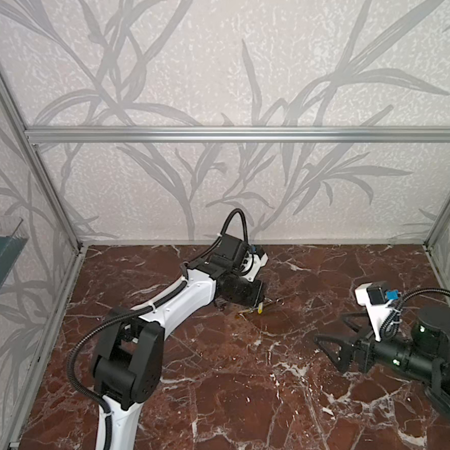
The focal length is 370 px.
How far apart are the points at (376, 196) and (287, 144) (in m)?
0.338
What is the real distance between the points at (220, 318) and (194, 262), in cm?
35.2
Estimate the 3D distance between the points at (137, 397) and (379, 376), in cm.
64.7
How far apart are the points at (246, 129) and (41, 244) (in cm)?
67.5
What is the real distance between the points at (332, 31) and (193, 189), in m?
0.539
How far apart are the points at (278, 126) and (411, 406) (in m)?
0.772
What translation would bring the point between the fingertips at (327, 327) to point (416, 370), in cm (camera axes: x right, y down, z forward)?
11.0, 5.0, -11.9
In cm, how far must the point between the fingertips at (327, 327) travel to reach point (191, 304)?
25.9
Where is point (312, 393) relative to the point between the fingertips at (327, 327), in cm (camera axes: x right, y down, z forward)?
1.3, 19.0, 21.1
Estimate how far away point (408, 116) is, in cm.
96.5
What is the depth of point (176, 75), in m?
0.882
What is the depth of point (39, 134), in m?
0.958
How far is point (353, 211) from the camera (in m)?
1.204
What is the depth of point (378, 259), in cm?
120.7
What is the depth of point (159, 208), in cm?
118.2
